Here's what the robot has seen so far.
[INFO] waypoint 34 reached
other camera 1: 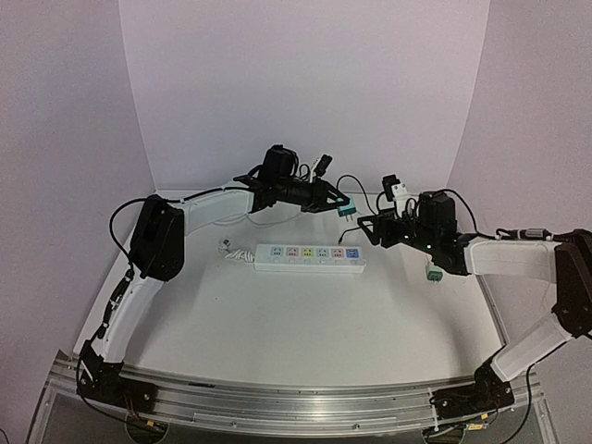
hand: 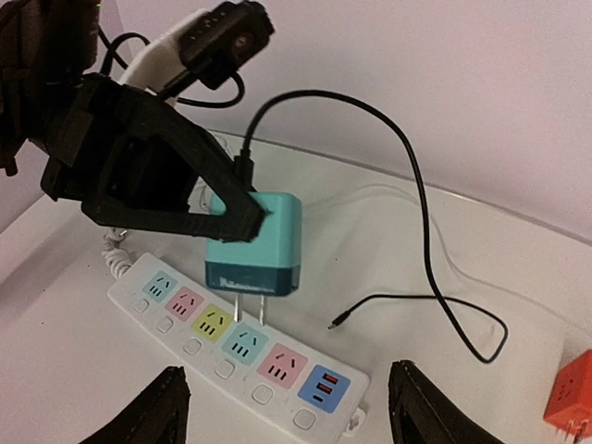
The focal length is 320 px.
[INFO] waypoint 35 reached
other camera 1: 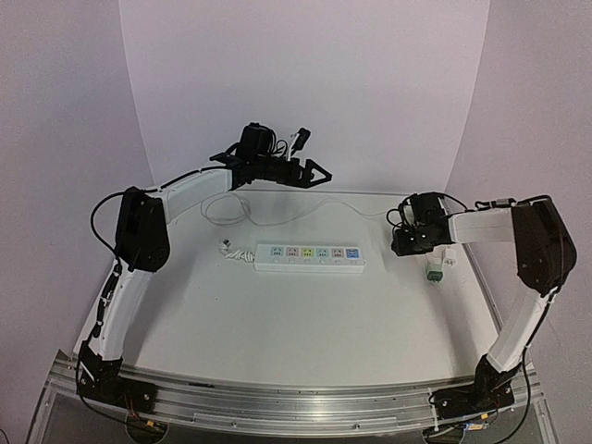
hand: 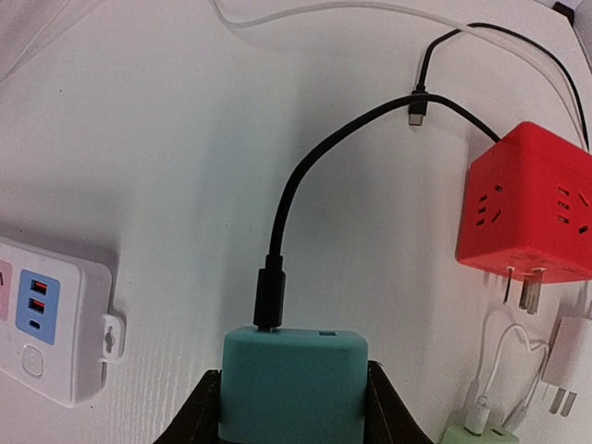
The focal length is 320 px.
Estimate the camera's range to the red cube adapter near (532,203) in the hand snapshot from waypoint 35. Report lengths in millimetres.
100
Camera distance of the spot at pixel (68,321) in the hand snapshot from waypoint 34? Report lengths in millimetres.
340
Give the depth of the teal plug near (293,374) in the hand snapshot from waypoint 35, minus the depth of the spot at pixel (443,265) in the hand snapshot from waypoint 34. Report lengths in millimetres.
-266
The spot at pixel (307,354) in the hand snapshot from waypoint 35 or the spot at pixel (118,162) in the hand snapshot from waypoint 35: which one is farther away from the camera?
spot at pixel (118,162) in the hand snapshot from waypoint 35
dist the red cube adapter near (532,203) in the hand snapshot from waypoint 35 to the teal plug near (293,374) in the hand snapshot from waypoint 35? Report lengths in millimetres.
108
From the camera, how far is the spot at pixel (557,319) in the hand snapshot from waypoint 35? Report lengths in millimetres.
143
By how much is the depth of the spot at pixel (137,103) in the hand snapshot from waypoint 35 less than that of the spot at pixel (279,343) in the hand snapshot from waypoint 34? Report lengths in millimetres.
93
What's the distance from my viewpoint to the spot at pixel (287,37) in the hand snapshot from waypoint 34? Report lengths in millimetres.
435
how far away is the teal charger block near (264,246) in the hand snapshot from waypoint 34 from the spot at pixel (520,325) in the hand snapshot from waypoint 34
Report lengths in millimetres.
312
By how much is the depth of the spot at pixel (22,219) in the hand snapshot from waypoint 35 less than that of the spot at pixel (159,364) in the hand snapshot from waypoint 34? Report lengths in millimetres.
129
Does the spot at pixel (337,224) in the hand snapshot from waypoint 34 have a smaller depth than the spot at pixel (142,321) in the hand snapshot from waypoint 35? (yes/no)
No
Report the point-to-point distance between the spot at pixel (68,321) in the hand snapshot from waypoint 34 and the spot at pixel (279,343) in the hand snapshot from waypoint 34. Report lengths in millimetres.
296
